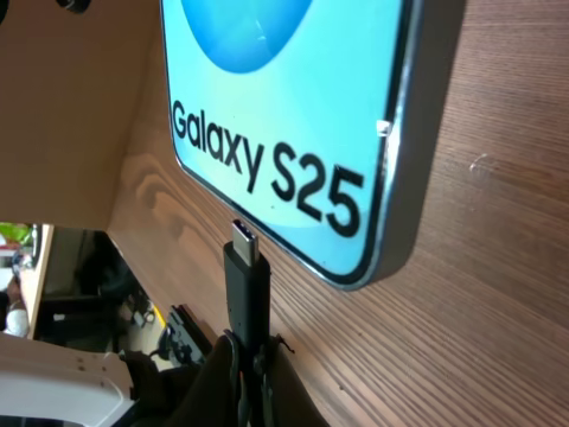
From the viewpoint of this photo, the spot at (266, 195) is 0.064 meters away.
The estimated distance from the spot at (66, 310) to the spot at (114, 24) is 2.103 meters.
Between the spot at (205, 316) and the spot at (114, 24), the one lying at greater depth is the spot at (114, 24).
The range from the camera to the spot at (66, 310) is 2.268 meters.
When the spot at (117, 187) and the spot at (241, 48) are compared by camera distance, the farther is the spot at (117, 187).
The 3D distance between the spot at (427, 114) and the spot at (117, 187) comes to 0.908 meters.
